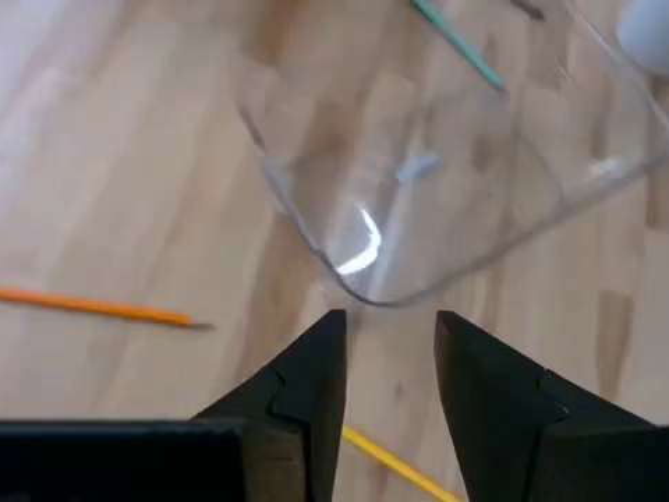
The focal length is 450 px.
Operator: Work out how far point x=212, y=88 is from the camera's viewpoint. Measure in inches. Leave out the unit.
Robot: 15.5
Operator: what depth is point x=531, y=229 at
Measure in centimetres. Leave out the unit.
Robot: 37.6
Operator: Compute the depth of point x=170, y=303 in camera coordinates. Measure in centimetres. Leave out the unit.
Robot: 32.9
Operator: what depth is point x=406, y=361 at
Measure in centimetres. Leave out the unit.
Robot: 33.0
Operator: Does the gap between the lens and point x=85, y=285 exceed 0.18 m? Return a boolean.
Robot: True
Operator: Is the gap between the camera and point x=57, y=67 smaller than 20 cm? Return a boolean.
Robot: False
